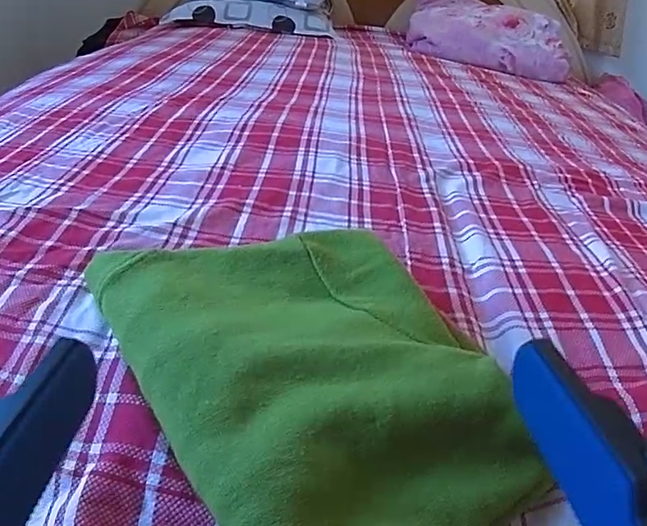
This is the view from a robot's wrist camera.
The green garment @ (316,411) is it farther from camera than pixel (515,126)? No
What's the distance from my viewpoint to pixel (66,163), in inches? That's 21.2 in.
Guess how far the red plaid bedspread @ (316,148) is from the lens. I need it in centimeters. I'd say 65.2 cm.
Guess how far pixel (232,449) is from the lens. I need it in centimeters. I'd estimate 22.0 cm.
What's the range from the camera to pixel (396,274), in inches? Around 13.5 in.
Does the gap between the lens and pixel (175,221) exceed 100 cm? No
